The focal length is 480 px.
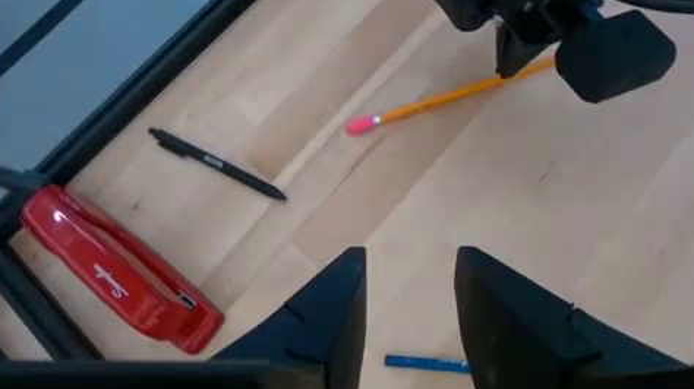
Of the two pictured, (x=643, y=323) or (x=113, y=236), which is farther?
(x=113, y=236)

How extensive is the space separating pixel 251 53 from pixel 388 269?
242 millimetres

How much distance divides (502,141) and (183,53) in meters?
0.302

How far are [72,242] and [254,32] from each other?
243 millimetres

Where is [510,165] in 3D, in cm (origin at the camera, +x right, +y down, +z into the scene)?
(13.3, -2.3, 38.1)

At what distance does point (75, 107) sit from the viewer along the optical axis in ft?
5.124

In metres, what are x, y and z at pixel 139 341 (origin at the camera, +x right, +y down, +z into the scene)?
(-0.165, 0.117, 0.383)

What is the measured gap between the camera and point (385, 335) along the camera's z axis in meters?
0.356

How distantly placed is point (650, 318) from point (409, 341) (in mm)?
175

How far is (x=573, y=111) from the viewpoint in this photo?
386mm

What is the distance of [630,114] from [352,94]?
0.234 metres

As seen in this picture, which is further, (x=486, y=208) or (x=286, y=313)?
(x=486, y=208)

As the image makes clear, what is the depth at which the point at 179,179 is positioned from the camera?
0.422 m

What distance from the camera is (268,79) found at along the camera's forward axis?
439 millimetres

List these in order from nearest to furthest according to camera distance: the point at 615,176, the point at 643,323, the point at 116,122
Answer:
1. the point at 643,323
2. the point at 615,176
3. the point at 116,122

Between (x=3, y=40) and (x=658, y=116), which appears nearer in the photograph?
(x=658, y=116)

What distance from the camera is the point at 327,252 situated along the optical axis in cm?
38.2

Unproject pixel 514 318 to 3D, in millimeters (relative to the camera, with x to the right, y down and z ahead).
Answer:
(26, 19, 71)

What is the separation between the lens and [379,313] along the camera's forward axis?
361 millimetres

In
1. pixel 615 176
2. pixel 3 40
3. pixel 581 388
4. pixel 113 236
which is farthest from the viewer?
pixel 3 40

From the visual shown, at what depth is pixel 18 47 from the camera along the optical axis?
169.4 centimetres

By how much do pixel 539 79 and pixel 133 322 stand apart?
0.370 metres

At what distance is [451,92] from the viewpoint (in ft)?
1.331
